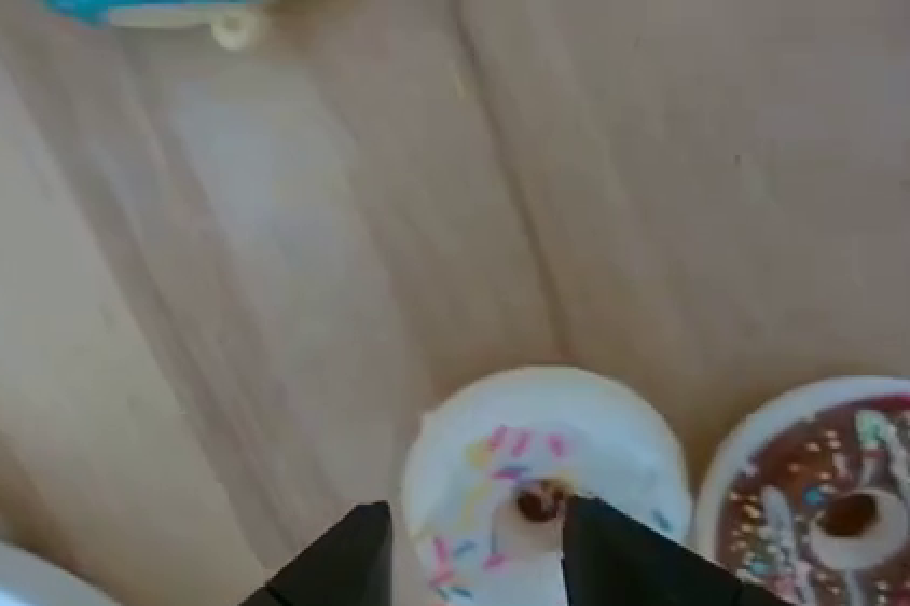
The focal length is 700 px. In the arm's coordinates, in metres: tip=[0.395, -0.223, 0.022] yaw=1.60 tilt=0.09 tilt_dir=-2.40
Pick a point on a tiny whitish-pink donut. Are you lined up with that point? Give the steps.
Tiny whitish-pink donut: at (542, 501)
Going straight down, the gripper lands at: (470, 502)
Gap right in the image: about 0.012 m
Gap up in the image: about -0.001 m
Image right, in the arm's axes = (cos(yaw), sin(yaw)) = (cos(1.60), sin(1.60)) = (-0.029, 1.000)
Image up, in the arm's axes = (-sin(yaw), cos(yaw)) = (-1.000, -0.029)
Move = gap right * image right + gap up * image up = 0.012 * (-0.029, 1.000) + (-0.001) * (-1.000, -0.029) = (0.001, 0.012) m
Target = tip + move = (0.395, -0.223) + (0.001, 0.012) = (0.396, -0.211) m
Distance to move = sqrt(0.001^2 + 0.012^2) = 0.012 m
Lined up (within 0.02 m)? 0.012 < 0.02, so yes
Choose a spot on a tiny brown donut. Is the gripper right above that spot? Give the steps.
Tiny brown donut: at (859, 512)
Going straight down, the gripper lands at: (470, 502)
Gap right in the image: about 0.065 m
Gap up in the image: about -0.003 m
Image right, in the arm's axes = (cos(yaw), sin(yaw)) = (cos(1.60), sin(1.60)) = (-0.029, 1.000)
Image up, in the arm's axes = (-sin(yaw), cos(yaw)) = (-1.000, -0.029)
Move = gap right * image right + gap up * image up = 0.065 * (-0.029, 1.000) + (-0.003) * (-1.000, -0.029) = (0.001, 0.065) m
Target = tip + move = (0.395, -0.223) + (0.001, 0.065) = (0.396, -0.158) m
Distance to move = sqrt(0.001^2 + 0.065^2) = 0.065 m
Lined up (within 0.02 m)? 0.065 >= 0.02, so no
